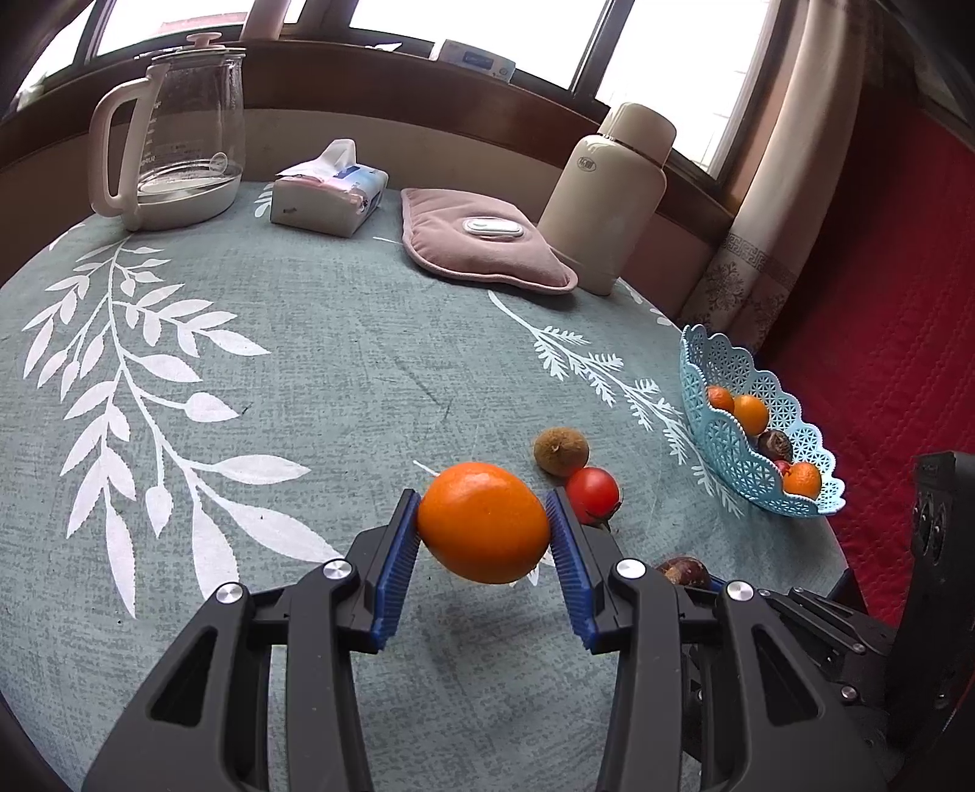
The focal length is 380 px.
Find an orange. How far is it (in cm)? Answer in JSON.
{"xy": [482, 523], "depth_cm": 10.0}
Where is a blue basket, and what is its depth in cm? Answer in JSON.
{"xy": [709, 361], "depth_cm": 33.0}
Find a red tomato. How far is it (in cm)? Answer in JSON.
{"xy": [590, 488], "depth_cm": 16.7}
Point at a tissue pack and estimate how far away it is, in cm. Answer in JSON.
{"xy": [329, 194], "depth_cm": 28.5}
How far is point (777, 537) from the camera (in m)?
0.22
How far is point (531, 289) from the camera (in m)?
0.33
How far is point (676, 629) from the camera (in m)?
0.06
